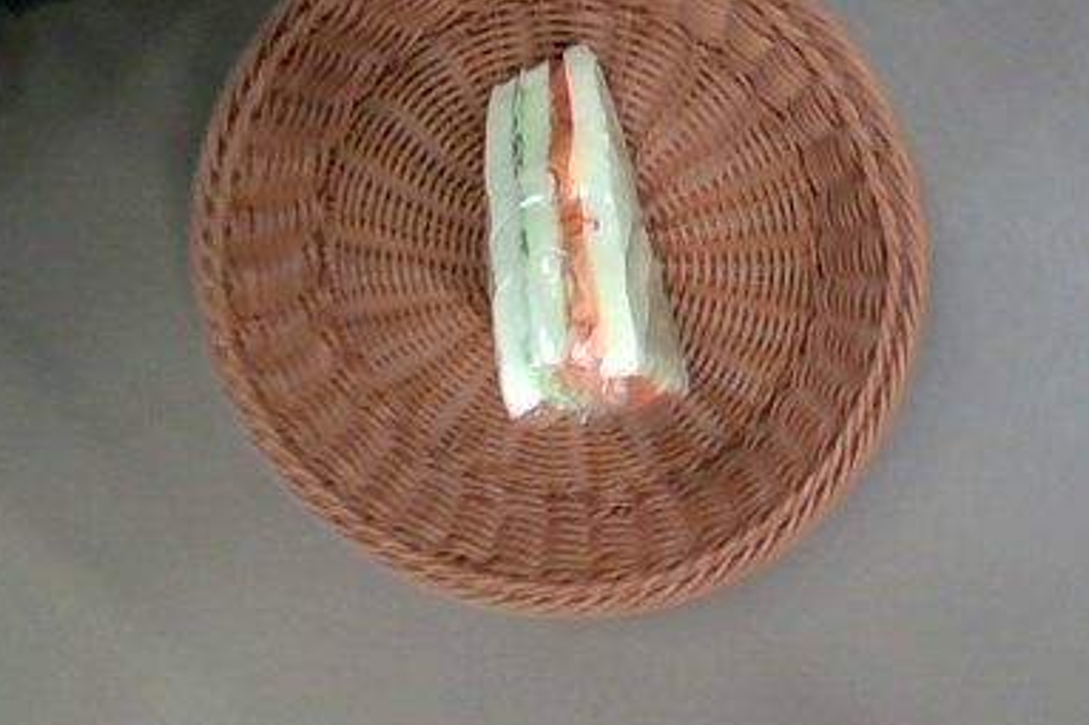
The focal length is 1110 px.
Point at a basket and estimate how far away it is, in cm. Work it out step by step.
Location: (325, 456)
Edge pixels: (257, 37), (861, 469)
Apparent size = sqrt((861 - 257)^2 + (469 - 37)^2) = 743 px
True size ≈ 29.1 cm
Distance from the camera = focal length * true size / apparent size = 1110 * 29.1 / 743 = 43.5 cm
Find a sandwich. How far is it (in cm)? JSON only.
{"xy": [572, 243], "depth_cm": 39.1}
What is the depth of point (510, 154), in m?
0.431
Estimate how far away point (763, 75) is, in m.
0.448
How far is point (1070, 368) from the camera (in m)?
0.490
